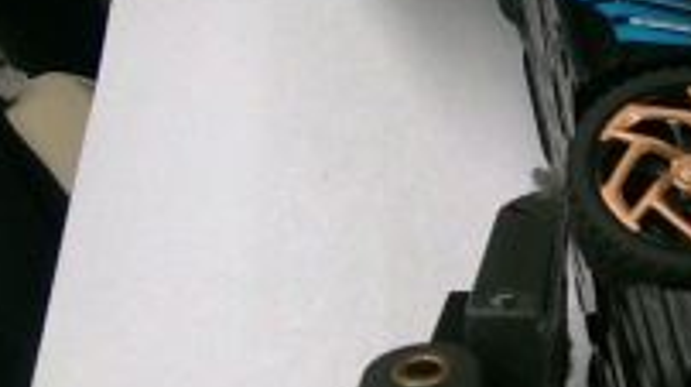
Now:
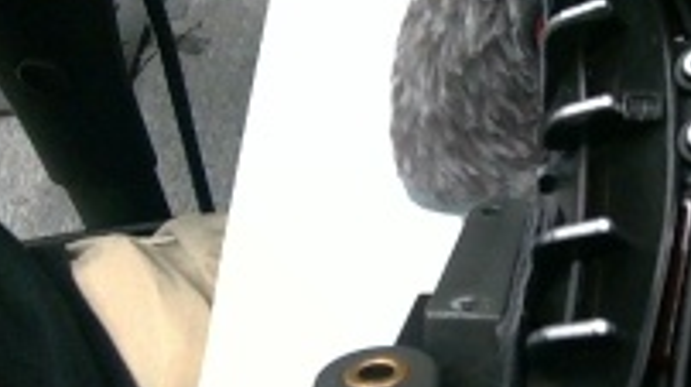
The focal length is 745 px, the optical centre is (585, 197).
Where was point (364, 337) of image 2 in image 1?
[285, 53]
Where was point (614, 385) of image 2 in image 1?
moved
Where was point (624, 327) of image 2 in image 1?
moved
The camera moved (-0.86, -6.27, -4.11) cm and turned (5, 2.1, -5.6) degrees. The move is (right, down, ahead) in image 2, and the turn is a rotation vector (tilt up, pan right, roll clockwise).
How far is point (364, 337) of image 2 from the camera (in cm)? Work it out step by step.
Match in image 1: (285, 53)
Lens distortion: small
With the camera's turn undone = (285, 53) rotated by (-5, -2.1, 5.6) degrees = (270, 88)
Disparity in y = 88 - 337 = -249 px
Pixels from centre = 88 - 197 = -109 px
Depth = (focal length × move down - pixels from centre × move ahead) / disparity = (745 × (-6.27) - (-109) × (-4.11)) / (-249) = (-4671.15 - 447.99) / (-249) = -5119.14 / (-249) = 20.6 cm
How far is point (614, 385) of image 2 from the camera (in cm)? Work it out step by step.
Match in image 1: it moved, so can't triangulate
Depth ≈ 7.7 cm
